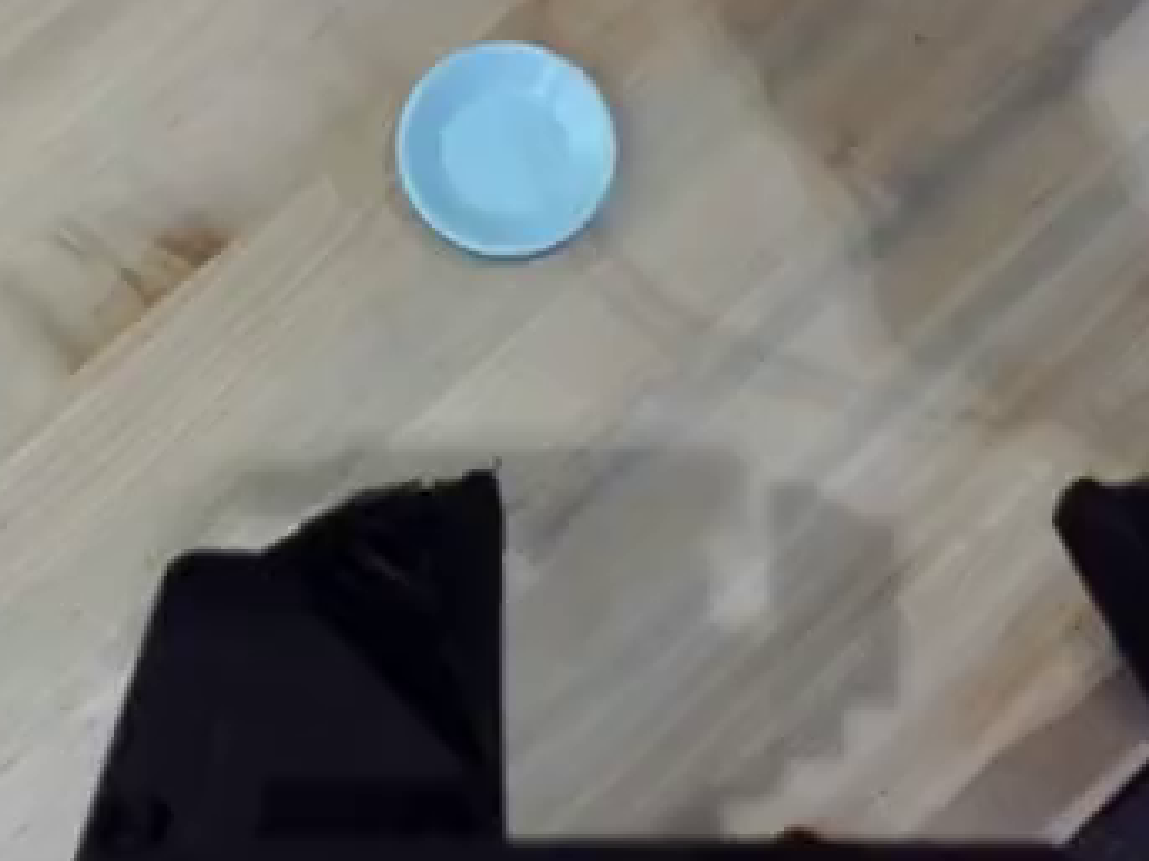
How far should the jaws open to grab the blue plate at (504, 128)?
Maybe 7.8 centimetres.
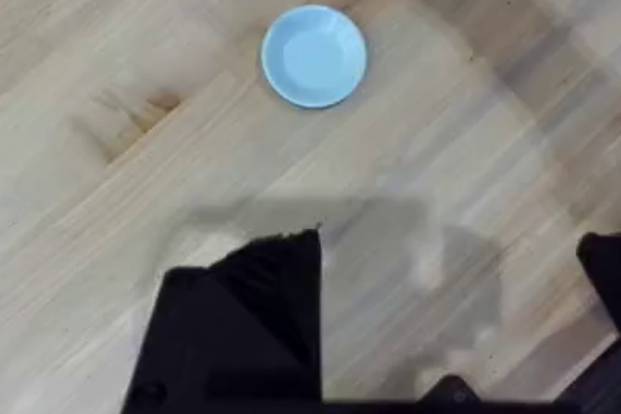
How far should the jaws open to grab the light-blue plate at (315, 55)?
Maybe 7.9 centimetres.
